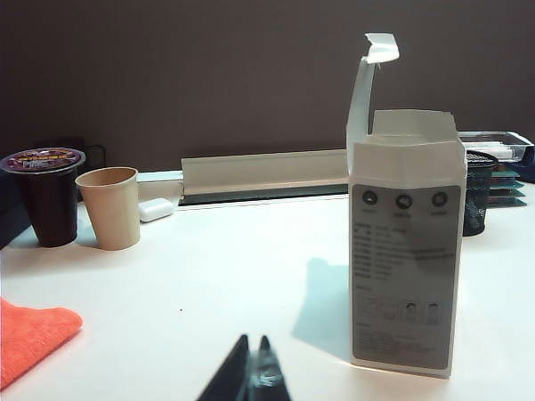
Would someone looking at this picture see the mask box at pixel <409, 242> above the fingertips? Yes.
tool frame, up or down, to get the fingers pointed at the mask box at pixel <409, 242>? Down.
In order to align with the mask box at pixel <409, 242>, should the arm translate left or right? Right.
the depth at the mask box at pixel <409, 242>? Approximately 28.1 centimeters.
